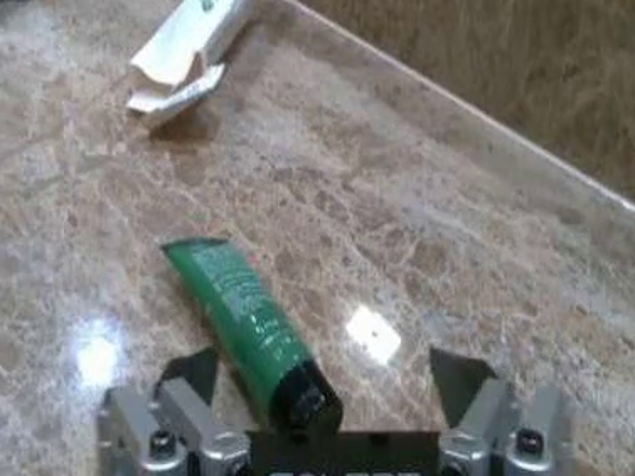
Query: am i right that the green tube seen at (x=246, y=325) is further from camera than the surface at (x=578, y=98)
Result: No
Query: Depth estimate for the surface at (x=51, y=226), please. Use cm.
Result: Around 26.9 cm
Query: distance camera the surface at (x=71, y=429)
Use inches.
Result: Around 8.1 in
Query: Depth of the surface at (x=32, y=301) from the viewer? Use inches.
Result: Around 9.4 in
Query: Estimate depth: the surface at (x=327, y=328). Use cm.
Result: Around 25.6 cm
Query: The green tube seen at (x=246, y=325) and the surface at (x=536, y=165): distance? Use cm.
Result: Around 22.9 cm
